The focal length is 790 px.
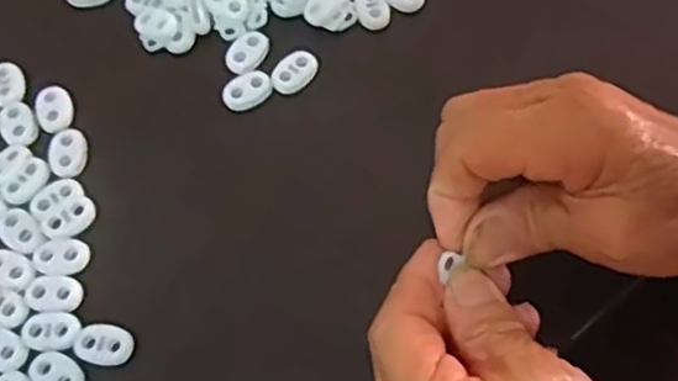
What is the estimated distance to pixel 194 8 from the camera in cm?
37.4

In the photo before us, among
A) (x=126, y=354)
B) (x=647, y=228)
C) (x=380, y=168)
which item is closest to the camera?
(x=647, y=228)

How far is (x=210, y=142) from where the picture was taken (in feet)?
1.166

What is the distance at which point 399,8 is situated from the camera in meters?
0.370

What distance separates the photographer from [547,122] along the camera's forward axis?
0.239m

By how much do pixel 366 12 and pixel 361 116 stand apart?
53 mm

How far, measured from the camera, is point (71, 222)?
33.9 cm

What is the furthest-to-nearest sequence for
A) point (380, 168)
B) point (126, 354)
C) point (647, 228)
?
point (380, 168)
point (126, 354)
point (647, 228)

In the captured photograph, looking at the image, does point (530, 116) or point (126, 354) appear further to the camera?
point (126, 354)

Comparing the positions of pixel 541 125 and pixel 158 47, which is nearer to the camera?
pixel 541 125

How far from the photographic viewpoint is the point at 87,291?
32.7 cm

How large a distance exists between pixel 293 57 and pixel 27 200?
0.425 ft

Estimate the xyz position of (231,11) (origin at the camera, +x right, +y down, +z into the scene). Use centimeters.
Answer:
(-4.9, -8.3, 37.2)

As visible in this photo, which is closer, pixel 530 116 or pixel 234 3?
pixel 530 116

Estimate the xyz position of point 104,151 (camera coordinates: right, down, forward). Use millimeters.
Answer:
(-103, -17, 356)

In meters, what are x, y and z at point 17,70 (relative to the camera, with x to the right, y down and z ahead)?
(-0.147, -0.055, 0.375)

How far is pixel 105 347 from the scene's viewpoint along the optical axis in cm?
31.3

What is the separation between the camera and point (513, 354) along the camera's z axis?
0.784ft

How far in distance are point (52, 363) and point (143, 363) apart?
0.119 ft

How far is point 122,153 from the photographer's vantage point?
35.5 centimetres

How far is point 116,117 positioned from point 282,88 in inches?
2.97

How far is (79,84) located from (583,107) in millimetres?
236

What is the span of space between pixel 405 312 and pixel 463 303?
0.094 ft
